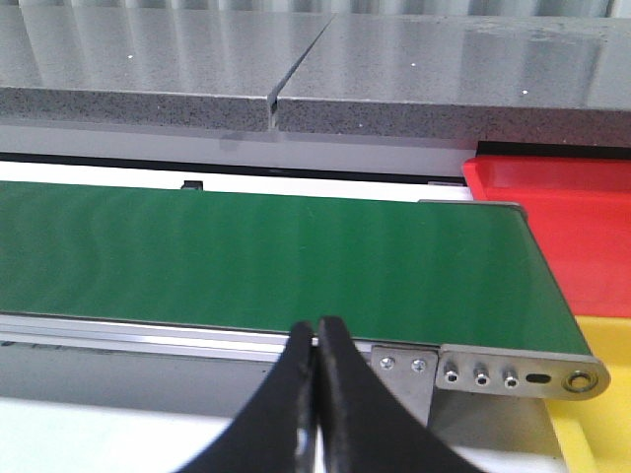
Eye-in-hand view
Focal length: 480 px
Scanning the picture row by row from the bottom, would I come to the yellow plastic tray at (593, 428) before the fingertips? Yes.
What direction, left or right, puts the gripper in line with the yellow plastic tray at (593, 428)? Right.
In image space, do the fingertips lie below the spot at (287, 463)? No.
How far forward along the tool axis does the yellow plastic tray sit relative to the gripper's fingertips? 130mm.
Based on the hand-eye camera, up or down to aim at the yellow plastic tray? Down.
